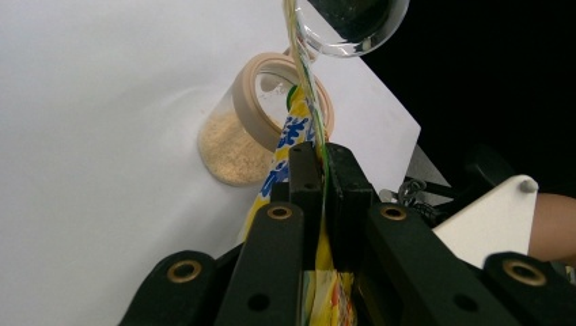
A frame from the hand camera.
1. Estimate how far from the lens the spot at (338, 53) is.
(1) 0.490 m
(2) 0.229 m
(2) 0.229 m
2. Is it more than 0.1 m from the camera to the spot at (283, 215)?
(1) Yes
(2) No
(2) No
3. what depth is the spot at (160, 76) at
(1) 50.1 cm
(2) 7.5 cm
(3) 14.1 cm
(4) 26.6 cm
(4) 26.6 cm
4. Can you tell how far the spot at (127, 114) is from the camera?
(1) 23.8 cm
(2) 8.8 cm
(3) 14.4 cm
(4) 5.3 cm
(1) 23.8 cm
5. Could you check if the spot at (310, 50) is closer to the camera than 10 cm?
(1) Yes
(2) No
(2) No
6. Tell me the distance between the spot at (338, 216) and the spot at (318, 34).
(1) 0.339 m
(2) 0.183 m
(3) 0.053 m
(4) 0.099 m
(2) 0.183 m
